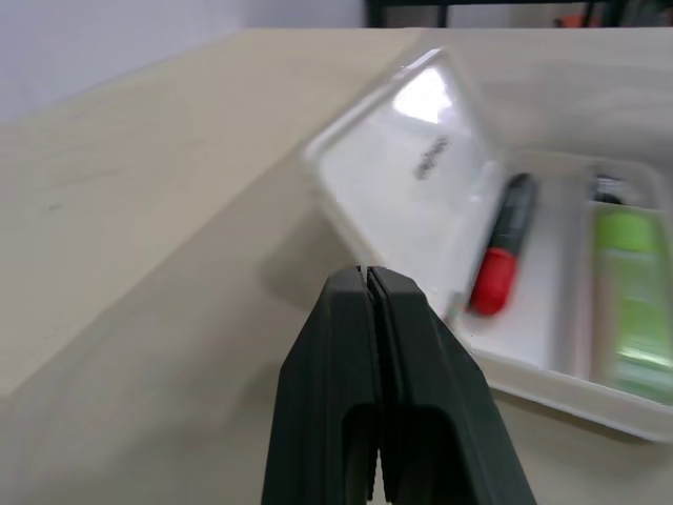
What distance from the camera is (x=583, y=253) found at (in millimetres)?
204

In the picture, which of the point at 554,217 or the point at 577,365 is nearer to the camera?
the point at 577,365

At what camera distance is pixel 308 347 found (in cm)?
6.8

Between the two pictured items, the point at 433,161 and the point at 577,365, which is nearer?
the point at 577,365

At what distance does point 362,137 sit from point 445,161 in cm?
6.5

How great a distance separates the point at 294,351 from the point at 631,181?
0.277 meters

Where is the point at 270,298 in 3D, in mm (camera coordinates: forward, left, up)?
(193, 30, -21)

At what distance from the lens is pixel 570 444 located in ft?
0.418

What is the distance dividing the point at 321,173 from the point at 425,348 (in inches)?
3.79

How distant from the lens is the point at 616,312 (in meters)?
0.168

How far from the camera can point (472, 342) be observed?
164 mm

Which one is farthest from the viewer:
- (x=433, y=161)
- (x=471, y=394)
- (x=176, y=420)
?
(x=433, y=161)

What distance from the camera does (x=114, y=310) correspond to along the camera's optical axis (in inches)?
7.91

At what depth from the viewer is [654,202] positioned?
0.769 feet

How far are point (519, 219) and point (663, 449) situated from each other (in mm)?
116

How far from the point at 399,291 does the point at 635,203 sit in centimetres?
23.0

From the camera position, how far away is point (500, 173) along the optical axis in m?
0.256

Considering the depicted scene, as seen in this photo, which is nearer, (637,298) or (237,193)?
(637,298)

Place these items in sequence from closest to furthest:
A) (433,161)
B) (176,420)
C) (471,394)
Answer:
(471,394) → (176,420) → (433,161)

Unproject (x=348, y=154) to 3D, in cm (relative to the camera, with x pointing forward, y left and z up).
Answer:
(16.1, -0.5, 3.9)

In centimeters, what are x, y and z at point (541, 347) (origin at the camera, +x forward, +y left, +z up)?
(16.0, -8.1, -3.7)

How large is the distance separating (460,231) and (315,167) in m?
0.095

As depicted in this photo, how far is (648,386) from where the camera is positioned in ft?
0.445
